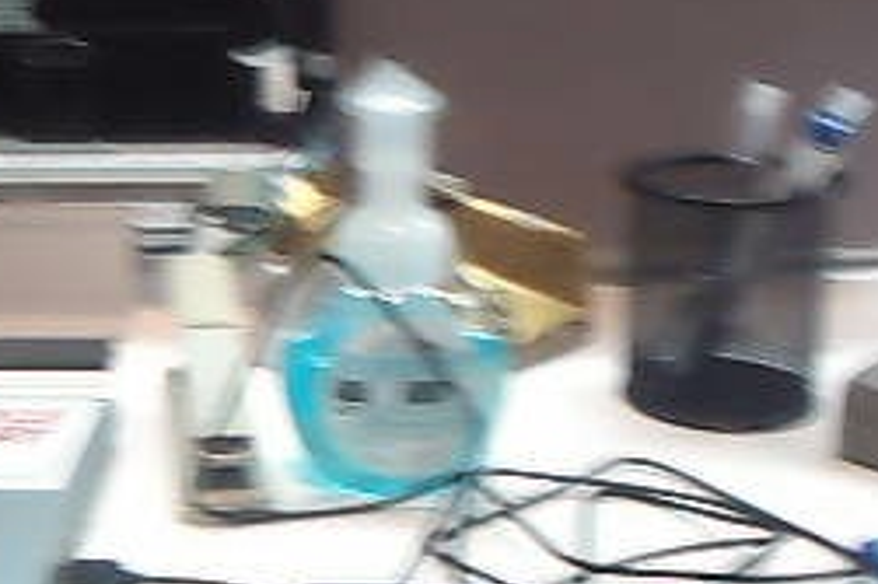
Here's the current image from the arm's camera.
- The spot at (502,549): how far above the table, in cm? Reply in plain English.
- Relative to the table, the height of the spot at (502,549) is 0.0 cm.
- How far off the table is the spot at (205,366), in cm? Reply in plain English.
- The spot at (205,366) is 4.0 cm above the table.
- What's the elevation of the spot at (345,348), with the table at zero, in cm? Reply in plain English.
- Relative to the table, the height of the spot at (345,348) is 5.8 cm.
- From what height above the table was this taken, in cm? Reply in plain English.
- The camera is 25.9 cm above the table.
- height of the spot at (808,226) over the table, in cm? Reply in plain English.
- The spot at (808,226) is 8.3 cm above the table.
